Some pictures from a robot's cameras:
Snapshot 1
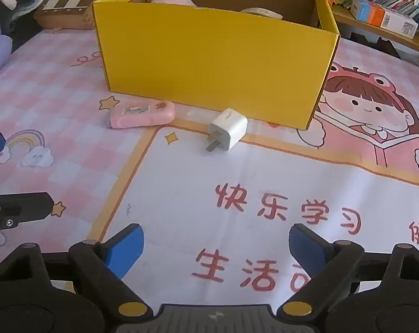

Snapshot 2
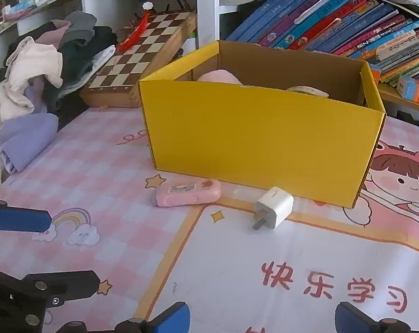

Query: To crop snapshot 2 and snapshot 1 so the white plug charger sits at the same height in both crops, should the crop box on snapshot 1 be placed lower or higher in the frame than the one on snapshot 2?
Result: higher
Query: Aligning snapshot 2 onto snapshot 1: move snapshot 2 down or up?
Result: up
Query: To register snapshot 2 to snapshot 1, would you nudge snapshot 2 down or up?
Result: up
